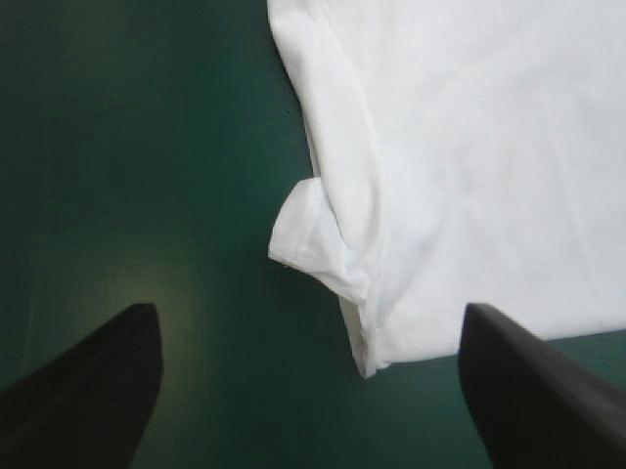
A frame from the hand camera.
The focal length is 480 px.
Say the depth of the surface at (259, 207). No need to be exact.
12 inches
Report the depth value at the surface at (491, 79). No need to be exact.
12 inches
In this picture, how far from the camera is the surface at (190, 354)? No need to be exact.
12 inches
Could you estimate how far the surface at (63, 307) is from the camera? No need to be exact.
12 inches
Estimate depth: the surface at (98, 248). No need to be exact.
12 inches
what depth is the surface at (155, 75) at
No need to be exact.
13 inches
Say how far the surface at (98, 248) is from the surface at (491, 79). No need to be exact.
11 inches
